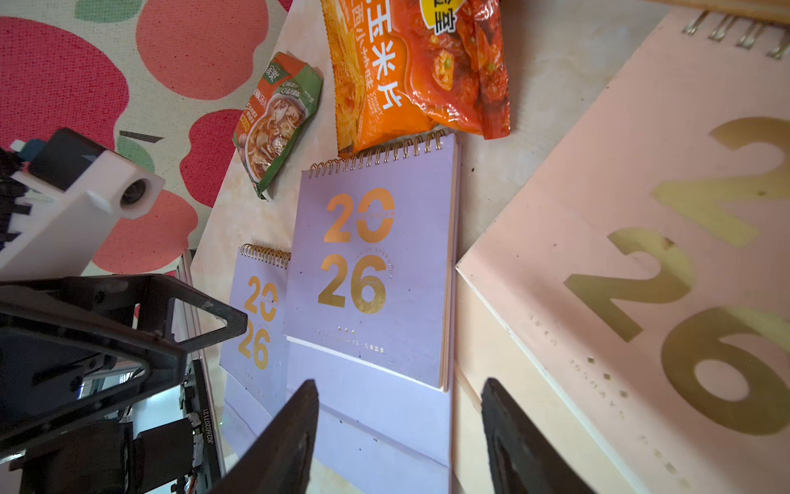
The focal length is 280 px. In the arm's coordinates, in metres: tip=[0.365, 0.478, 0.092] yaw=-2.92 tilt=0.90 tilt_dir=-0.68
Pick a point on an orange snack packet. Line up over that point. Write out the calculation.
Orange snack packet: pixel (418, 59)
Going straight down, the gripper lands at: (481, 360)
Error right in the image ≈ -0.009 m
Error up in the image ≈ 0.151 m
Image right, in the arm's axes = (cos(yaw), sin(yaw)) = (cos(-2.92), sin(-2.92)) = (-0.976, -0.220)
Image up, in the arm's axes = (-sin(yaw), cos(yaw)) = (0.220, -0.976)
Move = error right × image right + error up × image up = -0.009 × (-0.976, -0.220) + 0.151 × (0.220, -0.976) = (0.042, -0.145) m
New position = tip + move = (0.365, 0.478) + (0.042, -0.145) = (0.407, 0.333) m
Length of the move = √(0.042² + (-0.145)²) = 0.151 m
Lined up already (within 0.02 m)? 0.151 ≥ 0.02, so no
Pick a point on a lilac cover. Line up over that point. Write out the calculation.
Lilac cover: pixel (404, 330)
Going straight down, the gripper lands at: (481, 360)
Error right in the image ≈ -0.042 m
Error up in the image ≈ 0.013 m
Image right, in the arm's axes = (cos(yaw), sin(yaw)) = (cos(-2.92), sin(-2.92)) = (-0.976, -0.220)
Image up, in the arm's axes = (-sin(yaw), cos(yaw)) = (0.220, -0.976)
Move = error right × image right + error up × image up = -0.042 × (-0.976, -0.220) + 0.013 × (0.220, -0.976) = (0.044, -0.003) m
New position = tip + move = (0.365, 0.478) + (0.044, -0.003) = (0.409, 0.475) m
Length of the move = √(0.044² + (-0.003)²) = 0.044 m
Lined up already (within 0.02 m)? 0.044 ≥ 0.02, so no
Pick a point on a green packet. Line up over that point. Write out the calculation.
Green packet: pixel (284, 101)
Going straight down, the gripper lands at: (481, 360)
Error right in the image ≈ -0.201 m
Error up in the image ≈ 0.227 m
Image right, in the arm's axes = (cos(yaw), sin(yaw)) = (cos(-2.92), sin(-2.92)) = (-0.976, -0.220)
Image up, in the arm's axes = (-sin(yaw), cos(yaw)) = (0.220, -0.976)
Move = error right × image right + error up × image up = -0.201 × (-0.976, -0.220) + 0.227 × (0.220, -0.976) = (0.246, -0.177) m
New position = tip + move = (0.365, 0.478) + (0.246, -0.177) = (0.611, 0.301) m
Length of the move = √(0.246² + (-0.177)²) = 0.303 m
Lined up already (within 0.02 m)? 0.303 ≥ 0.02, so no
